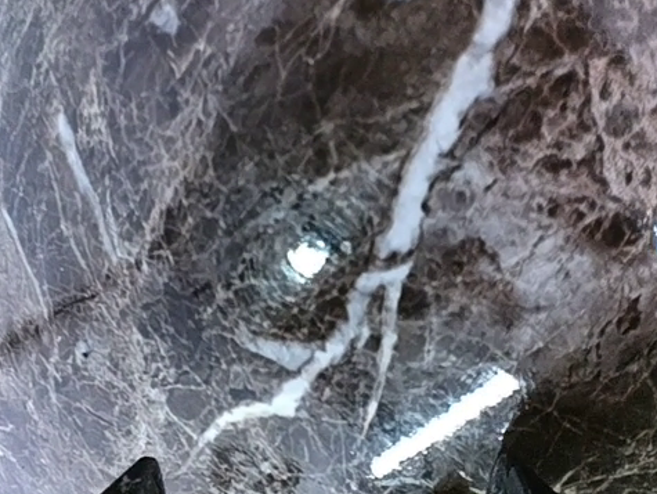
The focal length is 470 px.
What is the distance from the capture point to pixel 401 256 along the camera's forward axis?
0.084m

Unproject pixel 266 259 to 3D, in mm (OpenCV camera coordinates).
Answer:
(-13, 3, 97)

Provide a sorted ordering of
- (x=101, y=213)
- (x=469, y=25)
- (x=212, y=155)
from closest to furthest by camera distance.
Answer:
(x=469, y=25) → (x=212, y=155) → (x=101, y=213)

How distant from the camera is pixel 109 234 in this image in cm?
11.4

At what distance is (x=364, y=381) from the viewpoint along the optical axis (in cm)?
9.9

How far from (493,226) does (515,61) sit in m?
0.027

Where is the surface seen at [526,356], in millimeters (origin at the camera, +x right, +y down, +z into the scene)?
(37, 20, 82)

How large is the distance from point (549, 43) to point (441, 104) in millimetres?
20

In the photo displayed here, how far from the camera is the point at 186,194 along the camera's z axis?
9.9 centimetres

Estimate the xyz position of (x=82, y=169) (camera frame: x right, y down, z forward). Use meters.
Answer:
(-0.063, -0.020, 0.110)

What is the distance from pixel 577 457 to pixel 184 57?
0.382 ft

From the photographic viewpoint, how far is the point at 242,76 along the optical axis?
83mm

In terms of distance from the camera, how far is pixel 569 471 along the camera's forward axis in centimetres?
8.8

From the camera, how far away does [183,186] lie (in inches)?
3.86

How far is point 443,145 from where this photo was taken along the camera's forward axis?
74 millimetres

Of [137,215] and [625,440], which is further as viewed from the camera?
[137,215]

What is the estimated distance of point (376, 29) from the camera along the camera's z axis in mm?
71

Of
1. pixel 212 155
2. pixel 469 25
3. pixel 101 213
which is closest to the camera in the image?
pixel 469 25

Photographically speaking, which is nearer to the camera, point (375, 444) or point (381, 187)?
point (381, 187)

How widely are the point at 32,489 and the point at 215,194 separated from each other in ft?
1.050

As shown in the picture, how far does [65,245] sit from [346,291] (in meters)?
0.088

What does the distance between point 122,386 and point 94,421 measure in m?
0.040

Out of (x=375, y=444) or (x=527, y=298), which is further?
(x=375, y=444)
